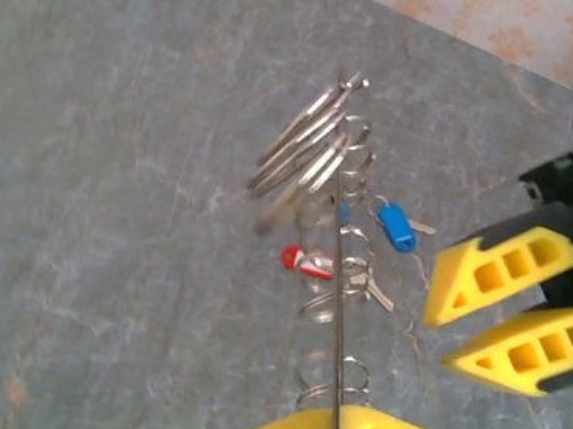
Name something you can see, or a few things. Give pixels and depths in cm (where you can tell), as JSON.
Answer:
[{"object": "red tag", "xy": [295, 258], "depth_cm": 49.7}, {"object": "blue tag", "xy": [394, 225], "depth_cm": 52.4}, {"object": "disc", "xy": [338, 303]}]

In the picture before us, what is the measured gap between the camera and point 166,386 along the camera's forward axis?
0.43 metres

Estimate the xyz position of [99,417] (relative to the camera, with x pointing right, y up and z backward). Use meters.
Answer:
(-0.122, -0.133, -0.409)

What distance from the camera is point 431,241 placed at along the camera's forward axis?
52.8 cm

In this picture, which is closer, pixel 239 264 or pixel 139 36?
pixel 239 264

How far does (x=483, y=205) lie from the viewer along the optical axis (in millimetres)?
559

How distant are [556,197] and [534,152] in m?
0.38

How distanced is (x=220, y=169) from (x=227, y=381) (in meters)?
0.19

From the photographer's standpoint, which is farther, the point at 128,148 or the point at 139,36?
the point at 139,36

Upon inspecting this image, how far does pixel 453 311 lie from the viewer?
0.24m

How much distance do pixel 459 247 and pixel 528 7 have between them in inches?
22.80

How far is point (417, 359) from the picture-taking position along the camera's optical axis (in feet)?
1.51

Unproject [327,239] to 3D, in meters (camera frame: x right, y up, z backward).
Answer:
(0.034, -0.021, -0.514)

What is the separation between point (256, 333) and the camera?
45.7 cm

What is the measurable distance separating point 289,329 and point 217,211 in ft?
0.39

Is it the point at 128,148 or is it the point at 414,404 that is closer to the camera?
the point at 414,404

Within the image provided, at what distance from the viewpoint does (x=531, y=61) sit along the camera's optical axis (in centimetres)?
76.0

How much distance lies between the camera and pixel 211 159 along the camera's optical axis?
54.7 cm
